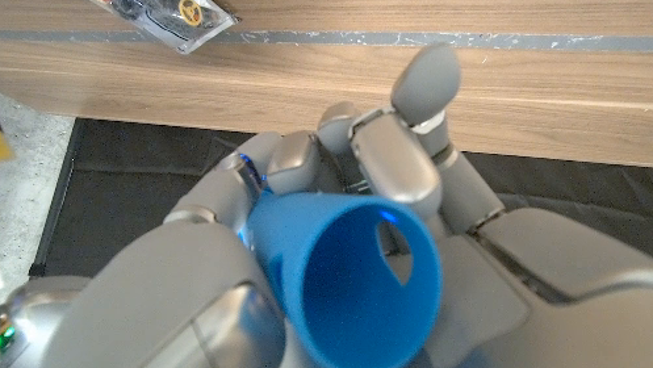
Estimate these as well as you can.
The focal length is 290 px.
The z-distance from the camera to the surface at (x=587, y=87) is 324 mm.
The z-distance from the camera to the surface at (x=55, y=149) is 749 mm.
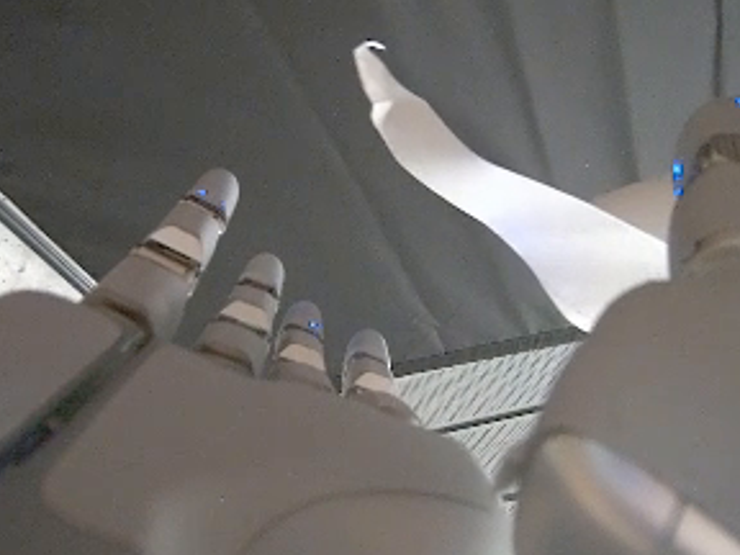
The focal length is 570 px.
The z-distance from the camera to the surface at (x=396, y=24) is 508 mm.
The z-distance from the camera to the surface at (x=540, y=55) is 529 mm.
